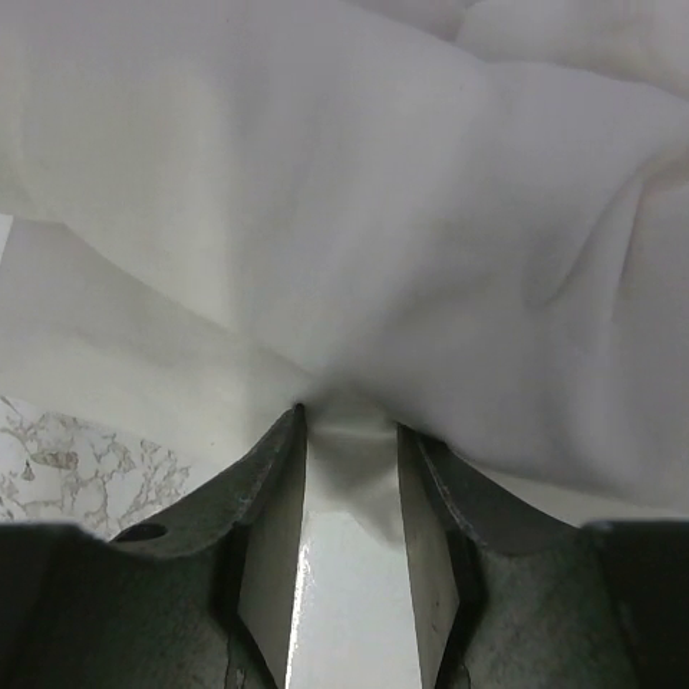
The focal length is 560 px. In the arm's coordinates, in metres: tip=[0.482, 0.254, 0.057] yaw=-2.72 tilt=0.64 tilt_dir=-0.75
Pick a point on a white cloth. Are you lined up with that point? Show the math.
White cloth: pixel (530, 254)
Spot straight below the gripper: (350, 424)
Gap right in the image ≈ 0.042 m
Gap up in the image ≈ 0.048 m
Image right, in the arm's axes = (cos(yaw), sin(yaw)) = (cos(-2.72), sin(-2.72)) = (-0.912, -0.409)
Image up, in the arm's axes = (-sin(yaw), cos(yaw)) = (0.409, -0.912)
Move = gap right * image right + gap up * image up = 0.042 * (-0.912, -0.409) + 0.048 * (0.409, -0.912) = (-0.019, -0.061) m
New position = tip + move = (0.482, 0.254) + (-0.019, -0.061) = (0.463, 0.193) m
Length of the move = sqrt((-0.019)^2 + (-0.061)^2) = 0.064 m
Lined up (within 0.02 m)? 0.064 >= 0.02, so no
